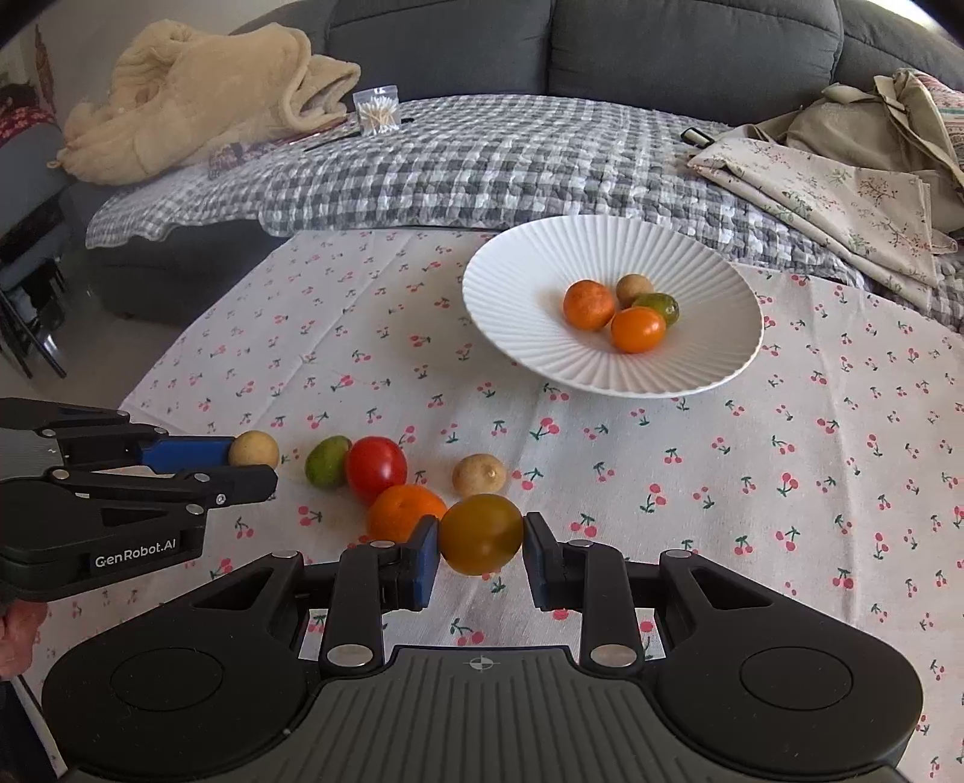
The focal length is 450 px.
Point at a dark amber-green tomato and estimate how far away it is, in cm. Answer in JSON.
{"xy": [480, 533], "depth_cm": 13.1}
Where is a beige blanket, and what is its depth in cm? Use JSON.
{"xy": [188, 93], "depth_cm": 74.3}
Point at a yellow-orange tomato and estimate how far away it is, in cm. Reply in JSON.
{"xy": [637, 330], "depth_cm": 28.5}
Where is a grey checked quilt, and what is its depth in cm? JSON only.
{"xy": [473, 161], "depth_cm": 45.4}
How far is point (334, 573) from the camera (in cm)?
8.8
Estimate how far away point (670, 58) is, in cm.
58.2
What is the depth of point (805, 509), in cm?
21.1
